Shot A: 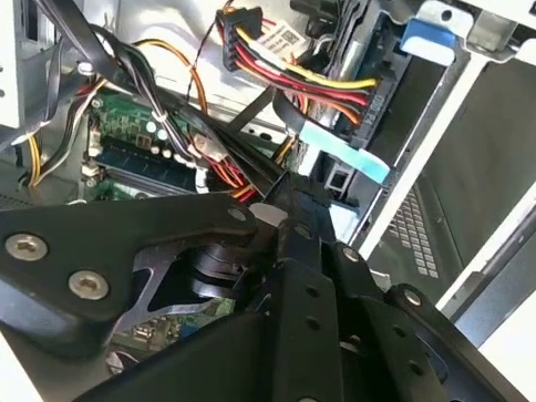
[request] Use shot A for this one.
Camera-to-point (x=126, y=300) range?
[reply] ~0.072 meters
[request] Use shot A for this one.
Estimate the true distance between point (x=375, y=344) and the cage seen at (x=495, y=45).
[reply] ~0.119 meters
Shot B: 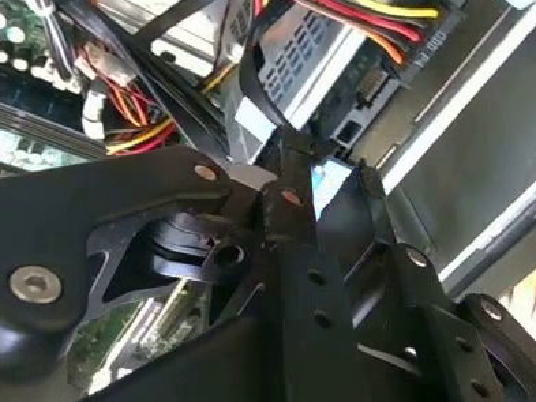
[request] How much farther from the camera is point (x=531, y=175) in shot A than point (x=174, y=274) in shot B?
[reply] 0.086 meters
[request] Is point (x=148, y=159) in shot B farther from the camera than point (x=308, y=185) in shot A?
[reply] nope
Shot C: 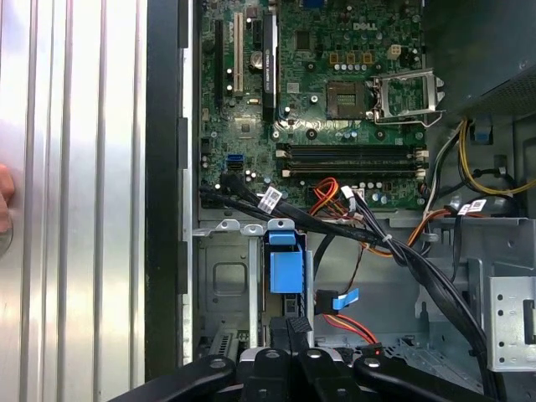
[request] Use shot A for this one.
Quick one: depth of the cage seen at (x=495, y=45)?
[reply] ~0.152 meters
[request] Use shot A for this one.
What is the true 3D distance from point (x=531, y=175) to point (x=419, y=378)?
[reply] ~0.152 meters
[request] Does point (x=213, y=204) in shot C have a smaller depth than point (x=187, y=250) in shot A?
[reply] nope
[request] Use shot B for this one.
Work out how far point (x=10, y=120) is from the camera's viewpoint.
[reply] ~0.277 meters
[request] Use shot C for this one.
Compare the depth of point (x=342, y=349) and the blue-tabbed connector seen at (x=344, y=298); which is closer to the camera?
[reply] the blue-tabbed connector seen at (x=344, y=298)
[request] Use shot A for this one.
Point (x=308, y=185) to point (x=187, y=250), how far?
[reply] ~0.063 meters
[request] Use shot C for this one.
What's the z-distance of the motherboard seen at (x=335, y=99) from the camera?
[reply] ~0.360 meters
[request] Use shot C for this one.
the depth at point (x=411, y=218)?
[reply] ~0.366 meters
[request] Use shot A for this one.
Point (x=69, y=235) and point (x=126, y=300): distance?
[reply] ~0.017 meters
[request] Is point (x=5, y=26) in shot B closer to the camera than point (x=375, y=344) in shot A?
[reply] nope
